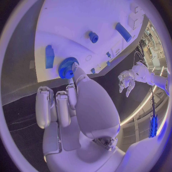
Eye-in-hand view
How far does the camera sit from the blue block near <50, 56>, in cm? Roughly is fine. 5
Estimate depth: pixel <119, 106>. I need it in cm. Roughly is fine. 91
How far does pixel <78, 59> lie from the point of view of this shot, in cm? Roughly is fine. 13
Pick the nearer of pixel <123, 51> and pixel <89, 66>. pixel <89, 66>
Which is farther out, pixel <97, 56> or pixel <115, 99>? pixel <115, 99>
